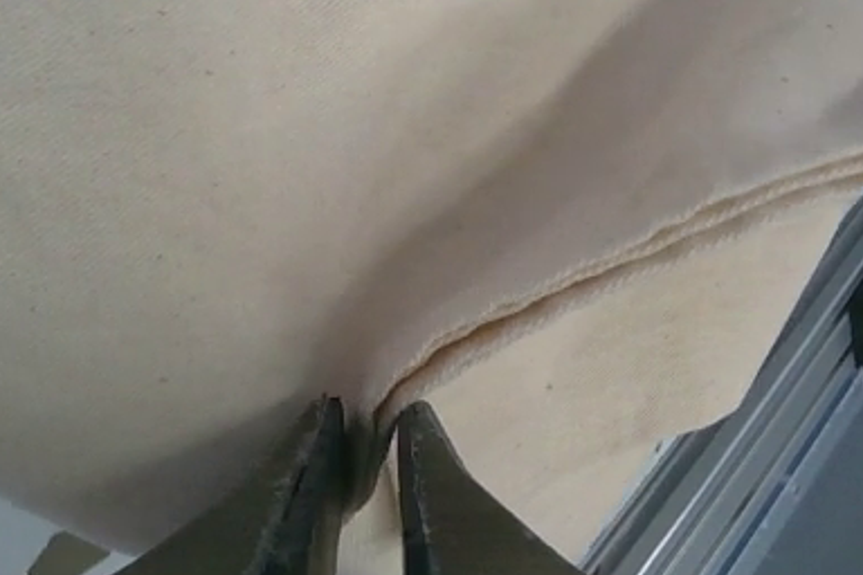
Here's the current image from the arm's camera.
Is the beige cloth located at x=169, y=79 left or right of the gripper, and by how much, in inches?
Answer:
1.3 inches left
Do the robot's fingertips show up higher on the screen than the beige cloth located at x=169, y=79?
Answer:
No
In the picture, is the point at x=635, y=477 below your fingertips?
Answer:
Yes
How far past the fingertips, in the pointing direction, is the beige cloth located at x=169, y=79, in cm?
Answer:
About 3.9 centimeters
